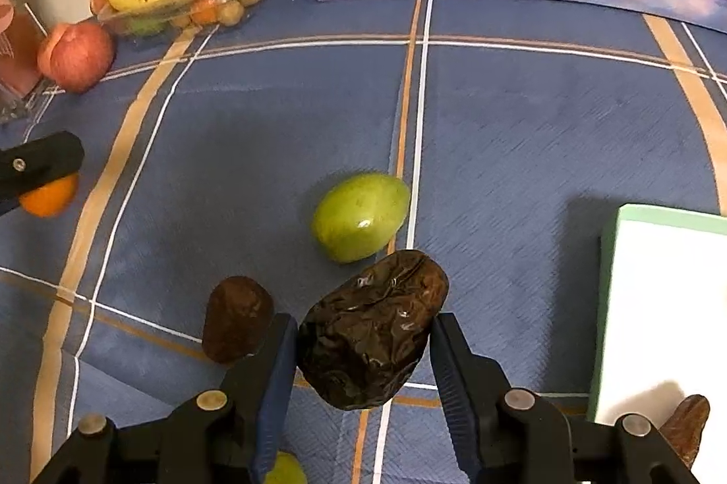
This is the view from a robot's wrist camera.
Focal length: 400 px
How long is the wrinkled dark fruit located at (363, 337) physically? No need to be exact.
around 5 cm
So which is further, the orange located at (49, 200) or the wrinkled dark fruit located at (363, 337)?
the orange
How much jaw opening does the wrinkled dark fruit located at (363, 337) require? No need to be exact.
around 3 cm
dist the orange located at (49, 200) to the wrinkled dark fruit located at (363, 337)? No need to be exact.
around 14 cm
